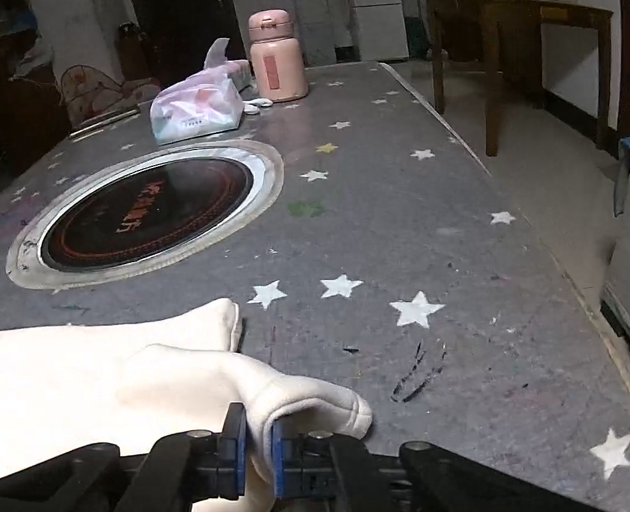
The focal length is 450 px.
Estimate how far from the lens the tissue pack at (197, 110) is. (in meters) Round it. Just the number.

0.58

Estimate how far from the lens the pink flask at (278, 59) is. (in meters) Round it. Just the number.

0.64

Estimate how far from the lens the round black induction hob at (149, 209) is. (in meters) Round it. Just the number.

0.43

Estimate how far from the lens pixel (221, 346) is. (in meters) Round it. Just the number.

0.23

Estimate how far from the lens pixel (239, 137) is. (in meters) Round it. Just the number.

0.57

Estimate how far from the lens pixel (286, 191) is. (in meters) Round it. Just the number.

0.40

